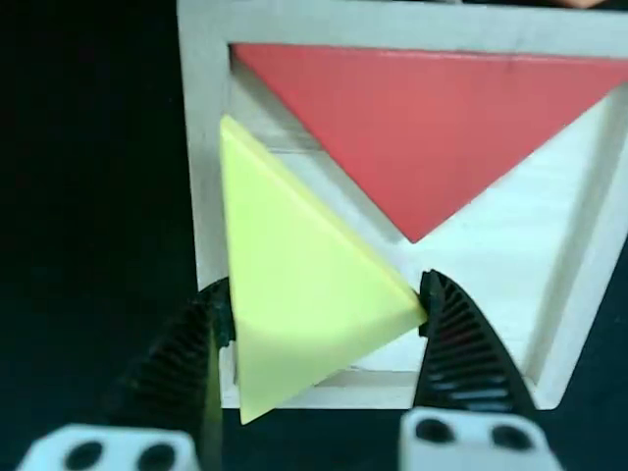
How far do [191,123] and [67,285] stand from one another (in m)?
0.074

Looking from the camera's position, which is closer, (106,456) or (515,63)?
(106,456)

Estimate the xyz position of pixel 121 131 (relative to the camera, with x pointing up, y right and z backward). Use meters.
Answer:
(0.028, -0.054, -0.130)

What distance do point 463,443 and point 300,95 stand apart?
3.61 inches

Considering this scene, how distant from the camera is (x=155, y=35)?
119 mm

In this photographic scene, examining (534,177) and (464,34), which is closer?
(464,34)

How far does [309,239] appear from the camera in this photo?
0.375 feet

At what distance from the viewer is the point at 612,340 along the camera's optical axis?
0.170m

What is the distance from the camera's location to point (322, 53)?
4.69 inches

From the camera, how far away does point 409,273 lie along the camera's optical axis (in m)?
0.155

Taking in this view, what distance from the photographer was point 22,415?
0.579ft

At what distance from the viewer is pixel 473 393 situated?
3.37 inches

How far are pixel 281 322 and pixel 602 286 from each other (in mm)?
118

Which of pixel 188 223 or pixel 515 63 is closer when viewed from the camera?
pixel 515 63

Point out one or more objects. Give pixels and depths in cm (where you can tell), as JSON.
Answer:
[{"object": "seated red triangle", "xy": [423, 119], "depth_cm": 12.9}, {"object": "square wooden tray", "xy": [202, 148], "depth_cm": 13.0}, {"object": "yellow triangle", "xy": [294, 285]}]

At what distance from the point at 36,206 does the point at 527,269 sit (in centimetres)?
16.4

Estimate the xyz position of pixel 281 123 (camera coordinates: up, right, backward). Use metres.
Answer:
(0.031, -0.008, -0.130)

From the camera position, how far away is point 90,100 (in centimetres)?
12.6
